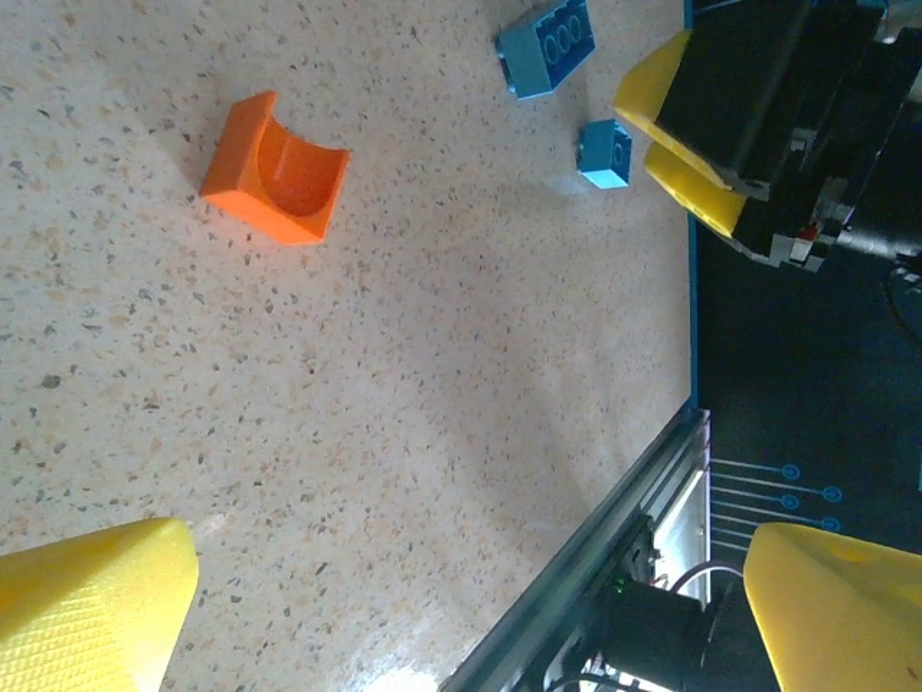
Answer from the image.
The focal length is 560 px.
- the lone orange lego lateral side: left
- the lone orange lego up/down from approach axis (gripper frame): up: 0.04 metres
